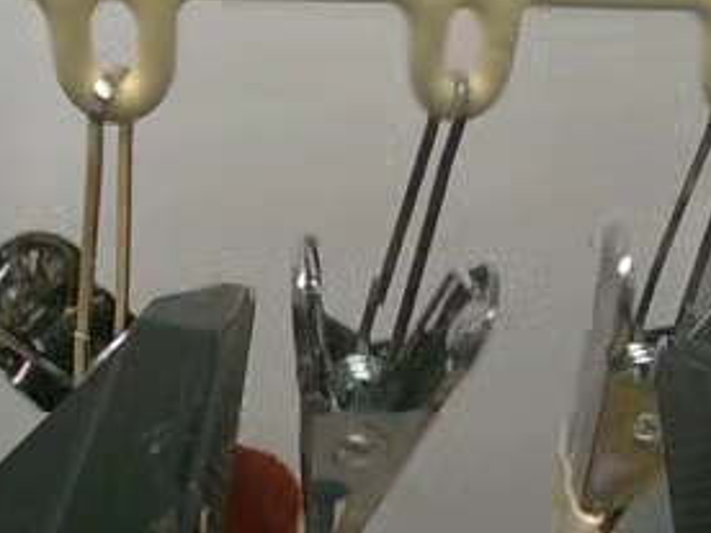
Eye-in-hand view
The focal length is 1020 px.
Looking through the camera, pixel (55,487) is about 0.068 m away.
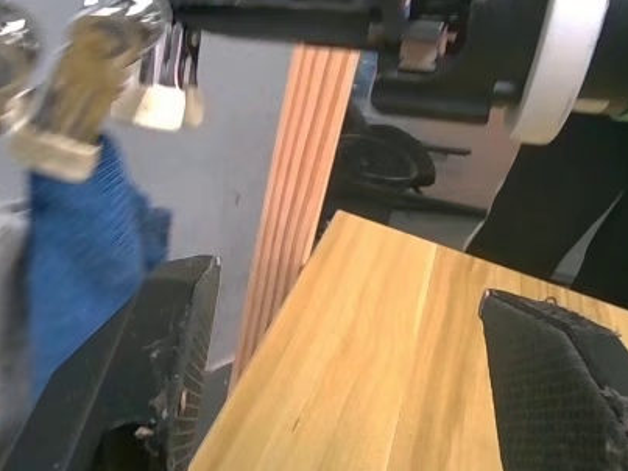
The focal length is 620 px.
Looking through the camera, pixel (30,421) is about 0.062 m away.
